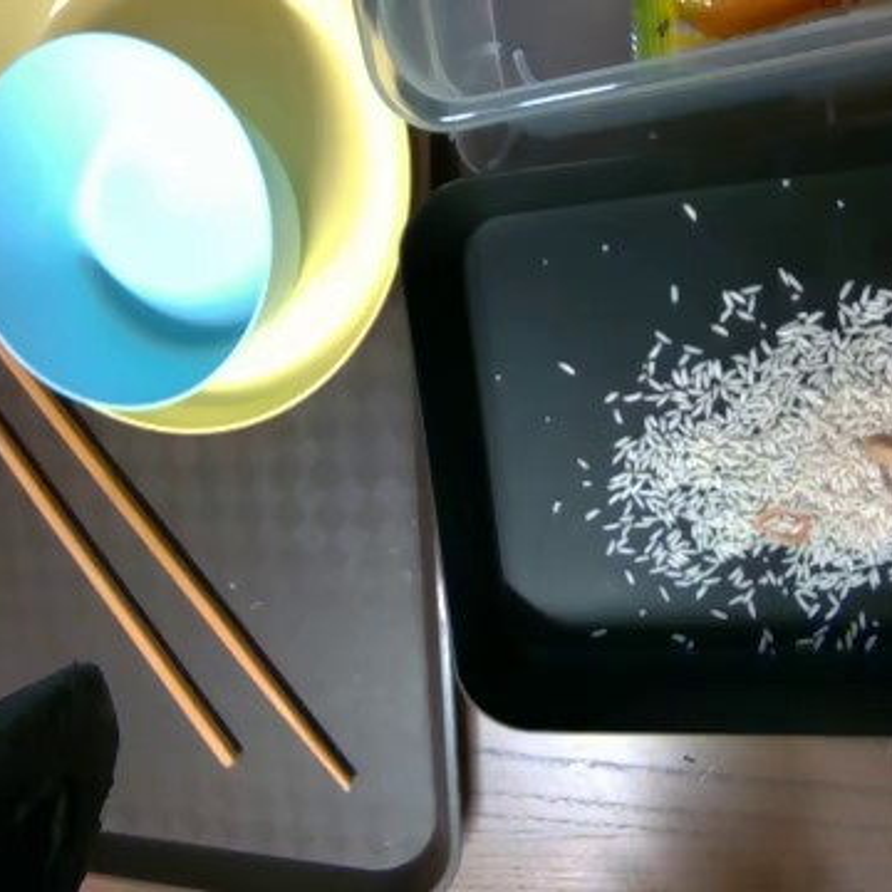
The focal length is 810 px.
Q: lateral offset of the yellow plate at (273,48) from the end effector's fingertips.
8.2 centimeters left
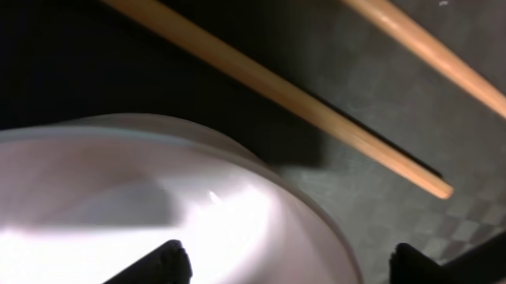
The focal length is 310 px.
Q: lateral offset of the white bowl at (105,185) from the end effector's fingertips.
5.6 centimeters left
